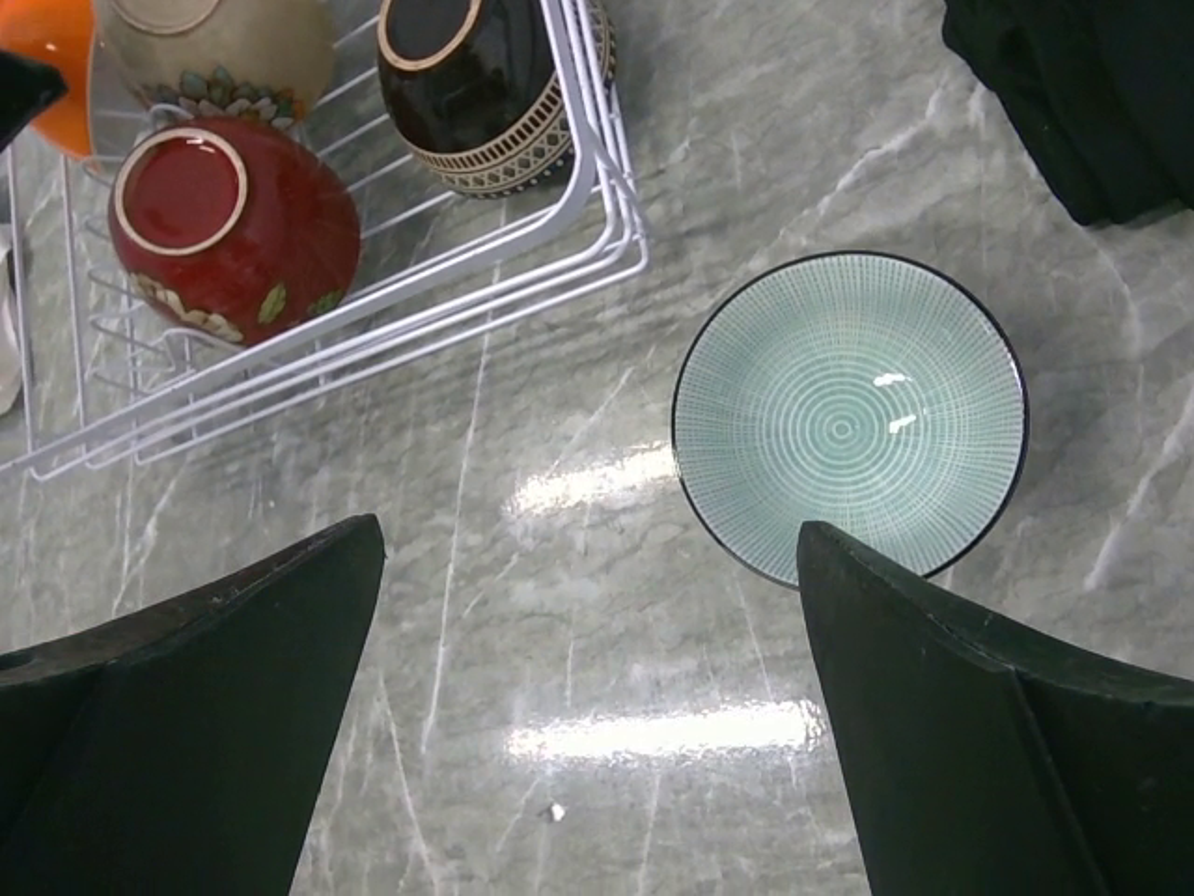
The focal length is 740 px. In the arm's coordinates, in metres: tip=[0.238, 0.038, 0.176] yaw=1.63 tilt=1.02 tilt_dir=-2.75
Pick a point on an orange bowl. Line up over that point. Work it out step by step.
Orange bowl: pixel (51, 32)
Where the gripper would land: (770, 517)
Gap right in the picture ≈ -0.354 m
Gap up in the picture ≈ 0.247 m
Picture right, in the arm's axes = (cos(yaw), sin(yaw)) = (cos(1.63), sin(1.63)) = (-0.059, 0.998)
Picture up, in the arm's axes = (-sin(yaw), cos(yaw)) = (-0.998, -0.059)
Move = gap right × picture right + gap up × picture up = -0.354 × (-0.059, 0.998) + 0.247 × (-0.998, -0.059) = (-0.226, -0.368) m
New position = tip + move = (0.238, 0.038) + (-0.226, -0.368) = (0.012, -0.330) m
Distance to move = √((-0.226)² + (-0.368)²) = 0.432 m
Lined up before moving (within 0.02 m)? 0.432 ≥ 0.02, so no
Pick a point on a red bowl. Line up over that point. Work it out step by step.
Red bowl: pixel (234, 224)
Where the gripper would land: (770, 517)
Gap right in the picture ≈ -0.217 m
Gap up in the picture ≈ 0.125 m
Picture right, in the arm's axes = (cos(yaw), sin(yaw)) = (cos(1.63), sin(1.63)) = (-0.059, 0.998)
Picture up, in the arm's axes = (-sin(yaw), cos(yaw)) = (-0.998, -0.059)
Move = gap right × picture right + gap up × picture up = -0.217 × (-0.059, 0.998) + 0.125 × (-0.998, -0.059) = (-0.112, -0.224) m
New position = tip + move = (0.238, 0.038) + (-0.112, -0.224) = (0.126, -0.186) m
Distance to move = √((-0.112)² + (-0.224)²) = 0.250 m
Lined up before moving (within 0.02 m)? 0.250 ≥ 0.02, so no
